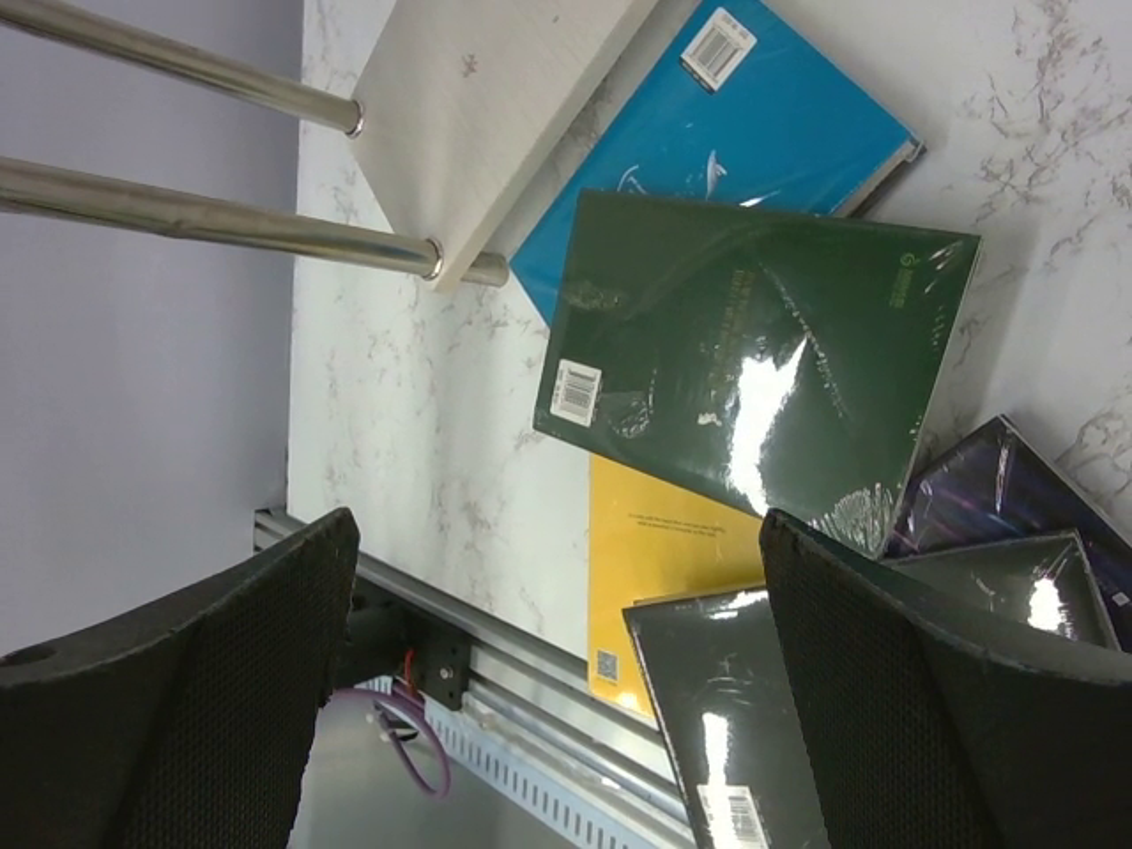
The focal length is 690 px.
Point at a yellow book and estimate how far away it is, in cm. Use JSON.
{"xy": [662, 540], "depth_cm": 42.9}
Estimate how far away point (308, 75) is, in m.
0.724
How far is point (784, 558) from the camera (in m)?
0.132
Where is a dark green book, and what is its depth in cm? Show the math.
Location: (745, 354)
Opposite edges: (696, 491), (783, 213)
Apparent size = √((783 − 696)² + (491 − 213)²) = 291 px
Actual size ≈ 14.7 cm
Distance from the camera = focal length × actual size ÷ apparent size = 690 × 14.7 ÷ 291 = 34.9 cm
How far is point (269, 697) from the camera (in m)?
0.105
